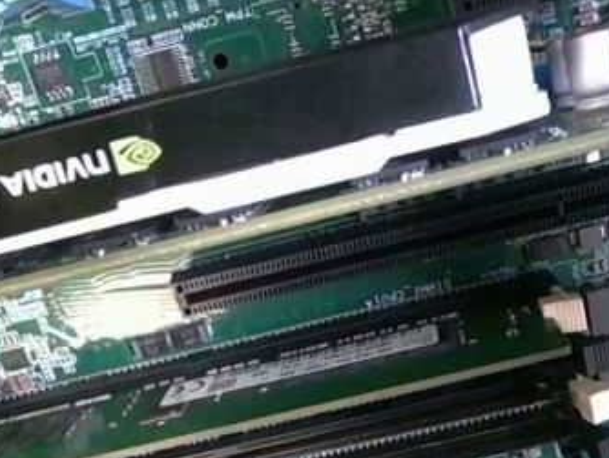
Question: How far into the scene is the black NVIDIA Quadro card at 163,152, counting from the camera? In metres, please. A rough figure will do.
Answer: ~0.07 m

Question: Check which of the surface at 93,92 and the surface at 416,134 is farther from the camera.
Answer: the surface at 93,92

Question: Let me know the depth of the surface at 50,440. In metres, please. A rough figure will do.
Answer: ~0.14 m

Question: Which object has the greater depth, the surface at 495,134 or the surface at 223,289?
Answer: the surface at 223,289

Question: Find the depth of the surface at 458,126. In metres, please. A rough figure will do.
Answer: ~0.07 m

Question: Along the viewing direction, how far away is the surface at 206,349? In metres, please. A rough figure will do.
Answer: ~0.15 m

